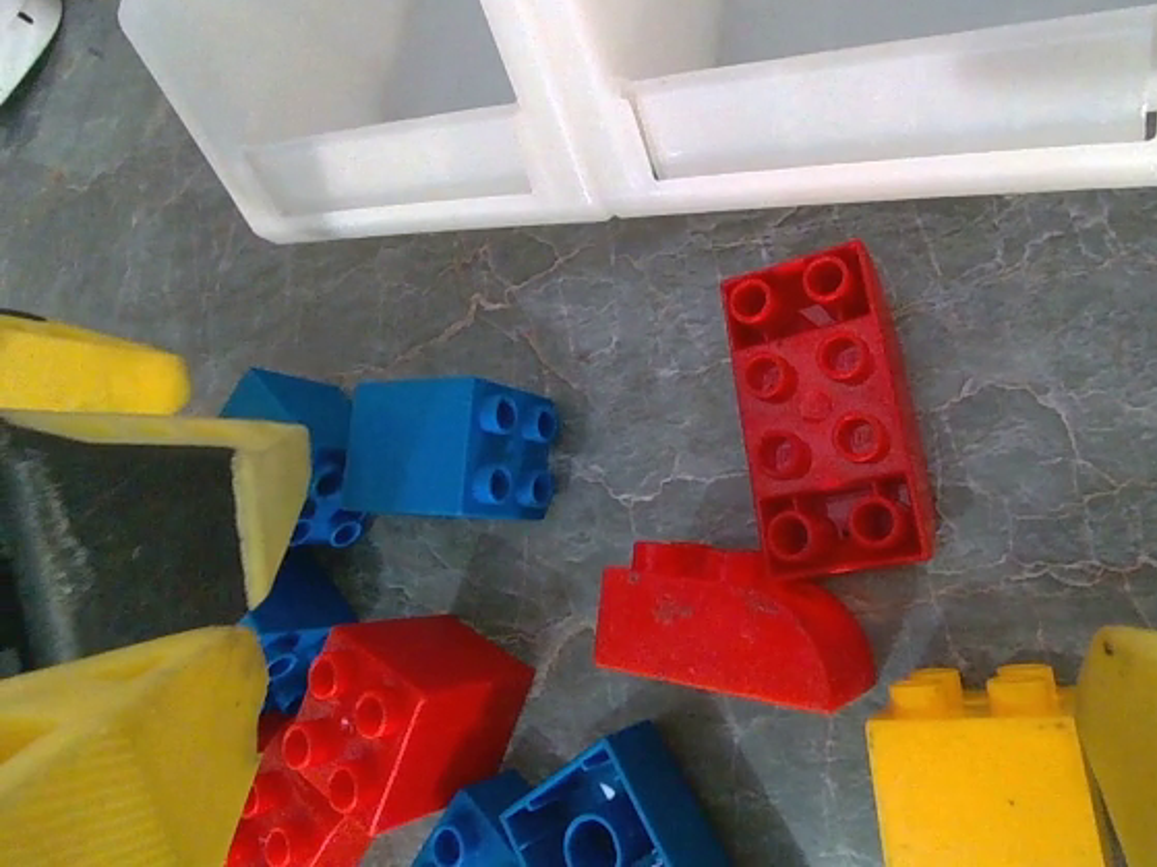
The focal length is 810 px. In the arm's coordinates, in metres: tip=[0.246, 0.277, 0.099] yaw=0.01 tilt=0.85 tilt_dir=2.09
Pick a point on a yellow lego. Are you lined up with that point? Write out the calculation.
Yellow lego: at (982, 785)
Going straight down, the gripper lands at: (830, 636)
Gap right in the picture ≈ 0.025 m
Gap up in the picture ≈ -0.020 m
Picture right, in the arm's axes = (cos(yaw), sin(yaw)) = (cos(0.01), sin(0.01)) = (1.000, 0.010)
Picture up, in the arm's axes = (-sin(yaw), cos(yaw)) = (-0.010, 1.000)
Move = gap right × picture right + gap up × picture up = 0.025 × (1.000, 0.010) + (-0.020) × (-0.010, 1.000) = (0.025, -0.020) m
Target = tip + move = (0.246, 0.277) + (0.025, -0.020) = (0.271, 0.257) m
Length of the move = √(0.025² + (-0.020)²) = 0.032 m
Lined up (within 0.02 m)? 0.032 ≥ 0.02, so no
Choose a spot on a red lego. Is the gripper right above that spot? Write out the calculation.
Red lego: at (696, 617)
Going straight down, the gripper lands at: (830, 636)
Gap right in the picture ≈ -0.023 m
Gap up in the picture ≈ 0.003 m
Picture right, in the arm's axes = (cos(yaw), sin(yaw)) = (cos(0.01), sin(0.01)) = (1.000, 0.010)
Picture up, in the arm's axes = (-sin(yaw), cos(yaw)) = (-0.010, 1.000)
Move = gap right × picture right + gap up × picture up = -0.023 × (1.000, 0.010) + 0.003 × (-0.010, 1.000) = (-0.023, 0.003) m
Target = tip + move = (0.246, 0.277) + (-0.023, 0.003) = (0.223, 0.280) m
Length of the move = √((-0.023)² + 0.003²) = 0.023 m
Lined up (within 0.02 m)? 0.023 ≥ 0.02, so no
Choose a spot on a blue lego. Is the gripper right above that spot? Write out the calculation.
Blue lego: at (452, 447)
Going straight down, the gripper lands at: (830, 636)
Gap right in the picture ≈ -0.084 m
Gap up in the picture ≈ 0.038 m
Picture right, in the arm's axes = (cos(yaw), sin(yaw)) = (cos(0.01), sin(0.01)) = (1.000, 0.010)
Picture up, in the arm's axes = (-sin(yaw), cos(yaw)) = (-0.010, 1.000)
Move = gap right × picture right + gap up × picture up = -0.084 × (1.000, 0.010) + 0.038 × (-0.010, 1.000) = (-0.084, 0.037) m
Target = tip + move = (0.246, 0.277) + (-0.084, 0.037) = (0.162, 0.314) m
Length of the move = √((-0.084)² + 0.037²) = 0.092 m
Lined up (within 0.02 m)? 0.092 ≥ 0.02, so no
